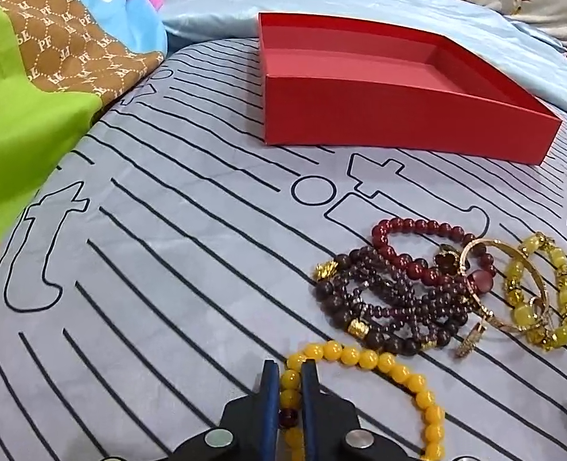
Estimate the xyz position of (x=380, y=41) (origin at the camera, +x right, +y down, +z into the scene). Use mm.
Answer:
(119, -241, 389)

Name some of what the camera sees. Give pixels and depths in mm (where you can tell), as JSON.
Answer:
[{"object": "thin gold bangle", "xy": [501, 279]}, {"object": "yellow bead bracelet", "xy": [403, 373]}, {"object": "striped grey sheet", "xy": [151, 272], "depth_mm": 153}, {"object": "red box", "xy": [403, 106], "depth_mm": 212}, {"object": "yellow-green stone bracelet", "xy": [538, 300]}, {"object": "red bead bracelet", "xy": [420, 244]}]

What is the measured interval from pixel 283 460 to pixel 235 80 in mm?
309

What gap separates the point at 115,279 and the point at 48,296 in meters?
0.037

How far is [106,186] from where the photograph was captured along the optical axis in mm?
196

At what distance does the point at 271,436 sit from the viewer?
73 mm

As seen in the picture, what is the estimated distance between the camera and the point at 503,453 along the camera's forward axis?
99mm

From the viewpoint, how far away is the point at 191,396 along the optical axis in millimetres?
116

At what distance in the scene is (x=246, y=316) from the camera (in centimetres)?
14.1

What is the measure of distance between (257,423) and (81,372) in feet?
0.281

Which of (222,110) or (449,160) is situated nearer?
(449,160)

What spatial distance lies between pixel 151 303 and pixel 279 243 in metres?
0.066

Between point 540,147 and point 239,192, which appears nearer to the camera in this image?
point 239,192

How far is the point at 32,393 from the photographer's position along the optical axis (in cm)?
10.6

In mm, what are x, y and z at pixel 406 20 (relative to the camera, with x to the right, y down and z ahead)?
(195, -352, 482)

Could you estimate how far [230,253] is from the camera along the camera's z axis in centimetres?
16.3

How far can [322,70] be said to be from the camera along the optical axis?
342 millimetres

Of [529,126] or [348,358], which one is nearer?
[348,358]
